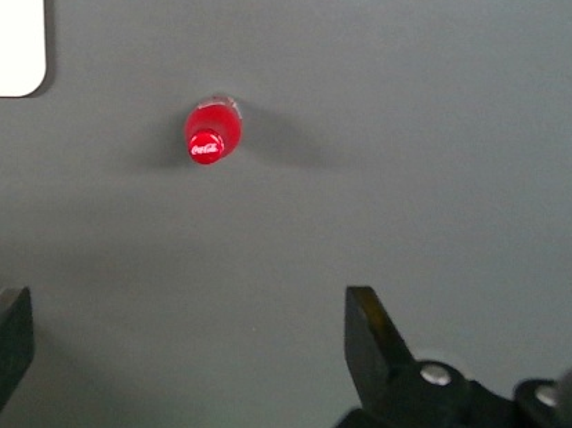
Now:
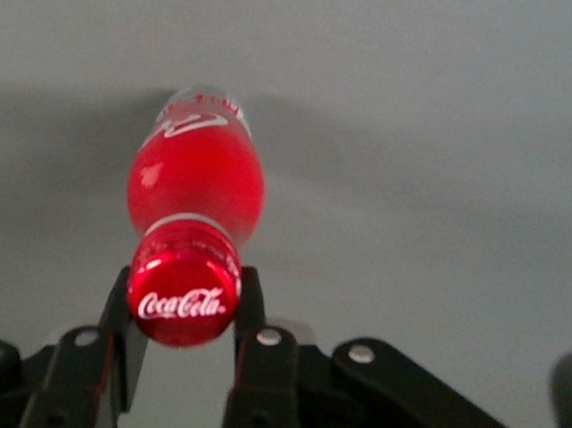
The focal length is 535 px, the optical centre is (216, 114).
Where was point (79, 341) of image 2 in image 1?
on the gripper
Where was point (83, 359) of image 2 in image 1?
on the gripper
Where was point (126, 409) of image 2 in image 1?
on the gripper
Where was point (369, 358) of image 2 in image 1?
on the gripper
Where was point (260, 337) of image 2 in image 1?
on the gripper
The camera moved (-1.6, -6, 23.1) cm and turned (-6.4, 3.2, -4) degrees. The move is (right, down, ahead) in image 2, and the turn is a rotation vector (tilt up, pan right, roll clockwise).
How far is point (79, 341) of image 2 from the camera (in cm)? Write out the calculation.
In image 1: it moves with the camera, so can't triangulate
Depth: about 11.0 cm
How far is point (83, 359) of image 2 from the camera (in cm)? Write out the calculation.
In image 1: it moves with the camera, so can't triangulate
Depth: about 10.3 cm
